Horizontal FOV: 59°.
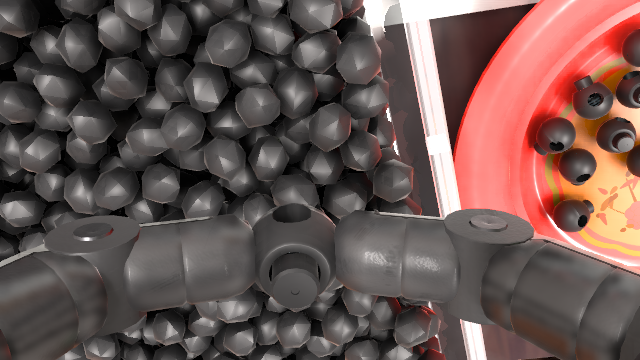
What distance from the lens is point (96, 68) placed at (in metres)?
0.24

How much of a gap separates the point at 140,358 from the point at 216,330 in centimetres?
4.7

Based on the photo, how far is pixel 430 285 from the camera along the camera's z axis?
101 mm

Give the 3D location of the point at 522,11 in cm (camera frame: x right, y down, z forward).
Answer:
(10.2, -8.5, 28.4)

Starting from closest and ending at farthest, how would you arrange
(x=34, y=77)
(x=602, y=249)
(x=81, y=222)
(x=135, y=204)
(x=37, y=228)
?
(x=81, y=222) < (x=34, y=77) < (x=135, y=204) < (x=37, y=228) < (x=602, y=249)

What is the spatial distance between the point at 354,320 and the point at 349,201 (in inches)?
2.72

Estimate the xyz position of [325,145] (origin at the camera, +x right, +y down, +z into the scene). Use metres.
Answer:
(0.002, -0.014, 0.225)

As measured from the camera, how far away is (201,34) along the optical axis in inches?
9.31

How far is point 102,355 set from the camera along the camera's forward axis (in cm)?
29.0

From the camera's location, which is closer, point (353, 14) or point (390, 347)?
point (353, 14)

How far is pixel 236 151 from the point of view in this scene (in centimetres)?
23.1

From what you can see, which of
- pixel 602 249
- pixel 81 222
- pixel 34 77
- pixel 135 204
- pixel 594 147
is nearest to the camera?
pixel 81 222

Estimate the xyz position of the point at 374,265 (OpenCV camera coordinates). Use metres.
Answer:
(0.010, 0.015, 0.102)

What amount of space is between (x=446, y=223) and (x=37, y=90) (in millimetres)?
209

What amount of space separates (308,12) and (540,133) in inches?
6.09

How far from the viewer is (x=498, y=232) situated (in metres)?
0.10

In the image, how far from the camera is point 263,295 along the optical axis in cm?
28.9

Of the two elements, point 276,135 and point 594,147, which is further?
point 594,147

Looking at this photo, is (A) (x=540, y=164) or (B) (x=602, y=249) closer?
(A) (x=540, y=164)

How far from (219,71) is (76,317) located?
151 millimetres

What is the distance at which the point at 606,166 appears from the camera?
1.031 feet

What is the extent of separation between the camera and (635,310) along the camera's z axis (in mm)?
79

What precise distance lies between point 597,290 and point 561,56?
0.733 feet
